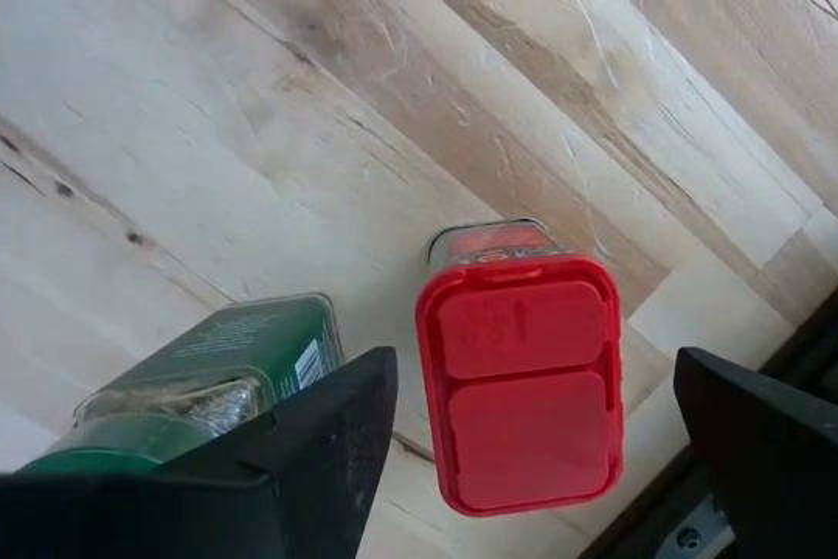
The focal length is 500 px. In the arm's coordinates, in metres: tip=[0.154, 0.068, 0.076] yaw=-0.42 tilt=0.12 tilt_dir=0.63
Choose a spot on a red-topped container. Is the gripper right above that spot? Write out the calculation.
Red-topped container: at (519, 385)
Going straight down, the gripper lands at: (536, 354)
Offset right in the picture ≈ -0.003 m
Offset up in the picture ≈ -0.007 m
Picture right, in the arm's axes = (cos(yaw), sin(yaw)) = (cos(-0.42), sin(-0.42)) = (0.913, -0.408)
Picture up, in the arm's axes = (-sin(yaw), cos(yaw)) = (0.408, 0.913)
Move = offset right · picture right + offset up · picture up = -0.003 · (0.913, -0.408) + (-0.007) · (0.408, 0.913) = (-0.006, -0.005) m
Target = tip + move = (0.154, 0.068) + (-0.006, -0.005) = (0.148, 0.063) m
Length of the move = √((-0.006)² + (-0.005)²) = 0.008 m
Lined up (within 0.02 m)? 0.008 < 0.02, so yes
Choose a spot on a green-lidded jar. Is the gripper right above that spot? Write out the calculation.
Green-lidded jar: at (219, 381)
Going straight down, the gripper lands at: (536, 354)
Offset right in the picture ≈ -0.074 m
Offset up in the picture ≈ -0.007 m
Picture right, in the arm's axes = (cos(yaw), sin(yaw)) = (cos(-0.42), sin(-0.42)) = (0.913, -0.408)
Picture up, in the arm's axes = (-sin(yaw), cos(yaw)) = (0.408, 0.913)
Move = offset right · picture right + offset up · picture up = -0.074 · (0.913, -0.408) + (-0.007) · (0.408, 0.913) = (-0.070, 0.024) m
Target = tip + move = (0.154, 0.068) + (-0.070, 0.024) = (0.084, 0.092) m
Length of the move = √((-0.070)² + 0.024²) = 0.074 m
Lined up (within 0.02 m)? 0.074 ≥ 0.02, so no
